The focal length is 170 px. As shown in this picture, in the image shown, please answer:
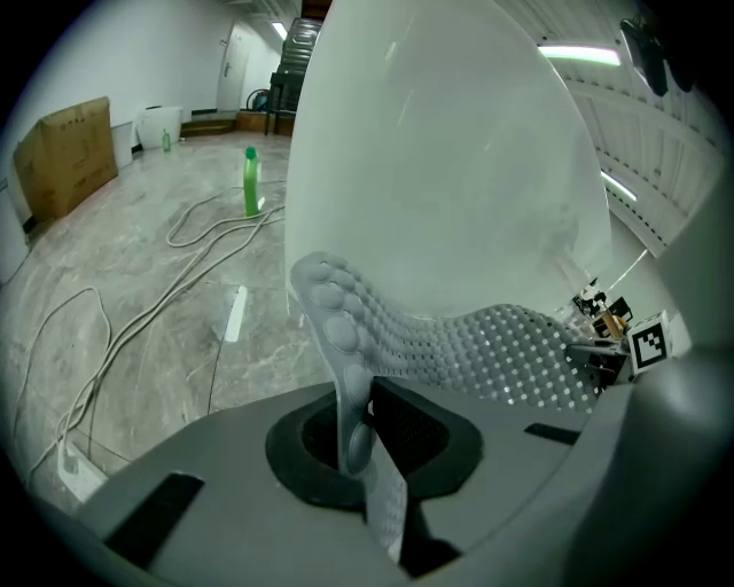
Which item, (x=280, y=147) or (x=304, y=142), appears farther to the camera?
(x=280, y=147)

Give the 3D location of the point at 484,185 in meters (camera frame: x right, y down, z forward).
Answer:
(0.151, -0.135, 0.179)

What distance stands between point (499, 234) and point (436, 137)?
208 mm

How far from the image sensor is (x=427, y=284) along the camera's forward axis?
35.1 centimetres

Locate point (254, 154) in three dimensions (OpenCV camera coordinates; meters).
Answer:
(-0.332, -0.388, 0.362)

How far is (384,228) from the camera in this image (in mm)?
231

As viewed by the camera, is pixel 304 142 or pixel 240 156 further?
pixel 240 156

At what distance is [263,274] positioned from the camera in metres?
0.372

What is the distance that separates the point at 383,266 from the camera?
292 millimetres

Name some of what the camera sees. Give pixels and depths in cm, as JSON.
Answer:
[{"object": "white bathtub", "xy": [459, 173], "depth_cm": 16.8}]

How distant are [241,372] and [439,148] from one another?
1.385 feet

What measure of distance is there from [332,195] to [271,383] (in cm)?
30.3

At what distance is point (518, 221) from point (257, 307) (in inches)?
20.56

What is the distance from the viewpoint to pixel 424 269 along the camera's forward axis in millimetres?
310

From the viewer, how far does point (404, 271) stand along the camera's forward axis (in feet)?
1.008

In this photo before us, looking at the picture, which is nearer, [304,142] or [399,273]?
[304,142]

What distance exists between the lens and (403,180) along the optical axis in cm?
17.8

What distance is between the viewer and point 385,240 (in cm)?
24.7
